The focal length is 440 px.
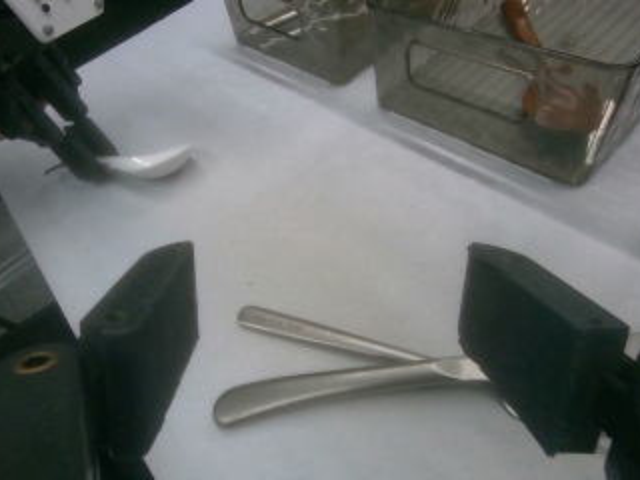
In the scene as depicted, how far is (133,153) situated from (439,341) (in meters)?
0.278

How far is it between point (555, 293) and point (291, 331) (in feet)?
0.538

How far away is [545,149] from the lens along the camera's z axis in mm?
248

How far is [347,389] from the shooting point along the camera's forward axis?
0.200 m

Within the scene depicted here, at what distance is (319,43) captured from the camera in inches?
13.12

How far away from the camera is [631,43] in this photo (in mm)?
321

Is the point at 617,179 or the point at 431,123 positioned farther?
the point at 431,123

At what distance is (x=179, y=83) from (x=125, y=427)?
1.295 ft

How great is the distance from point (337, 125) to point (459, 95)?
0.285ft

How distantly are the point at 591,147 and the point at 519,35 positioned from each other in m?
0.152

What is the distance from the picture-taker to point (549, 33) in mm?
345

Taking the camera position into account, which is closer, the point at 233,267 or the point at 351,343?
the point at 351,343

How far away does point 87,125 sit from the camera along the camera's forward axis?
12.63 inches

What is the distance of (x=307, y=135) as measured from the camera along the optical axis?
0.325 metres

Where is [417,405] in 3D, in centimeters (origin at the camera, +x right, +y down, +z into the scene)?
(4.3, 7.4, 19.8)

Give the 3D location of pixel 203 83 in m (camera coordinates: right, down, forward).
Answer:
(-0.109, -0.145, 0.396)

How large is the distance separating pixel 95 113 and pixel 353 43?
0.248 meters

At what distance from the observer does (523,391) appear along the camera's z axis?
83 millimetres

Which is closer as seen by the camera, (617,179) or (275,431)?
(275,431)

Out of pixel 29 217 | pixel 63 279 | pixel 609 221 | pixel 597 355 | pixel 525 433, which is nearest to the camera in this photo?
pixel 597 355

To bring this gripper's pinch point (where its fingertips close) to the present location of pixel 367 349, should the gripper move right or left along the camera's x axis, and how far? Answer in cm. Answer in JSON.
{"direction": "right", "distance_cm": 2.2}

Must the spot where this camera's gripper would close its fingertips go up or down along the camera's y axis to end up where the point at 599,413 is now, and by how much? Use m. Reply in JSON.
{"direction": "down", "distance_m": 0.021}

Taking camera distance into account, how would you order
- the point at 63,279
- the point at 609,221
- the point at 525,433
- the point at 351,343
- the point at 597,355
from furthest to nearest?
the point at 63,279 > the point at 609,221 > the point at 351,343 > the point at 525,433 > the point at 597,355

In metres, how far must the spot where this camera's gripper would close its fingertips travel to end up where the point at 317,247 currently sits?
0.148

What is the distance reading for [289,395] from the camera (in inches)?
8.05

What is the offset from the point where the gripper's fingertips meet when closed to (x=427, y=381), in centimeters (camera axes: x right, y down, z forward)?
(4.6, 5.5, 8.1)

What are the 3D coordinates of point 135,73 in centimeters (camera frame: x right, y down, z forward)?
(-18.9, -17.1, 43.0)
